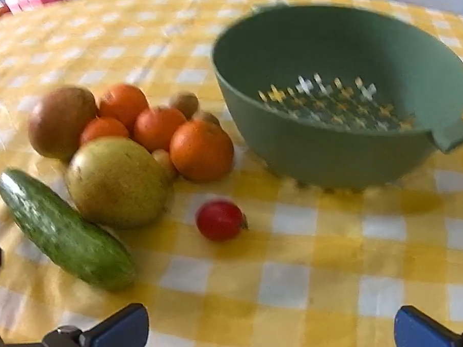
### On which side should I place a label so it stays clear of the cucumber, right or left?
right

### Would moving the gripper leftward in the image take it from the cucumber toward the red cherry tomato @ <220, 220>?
no

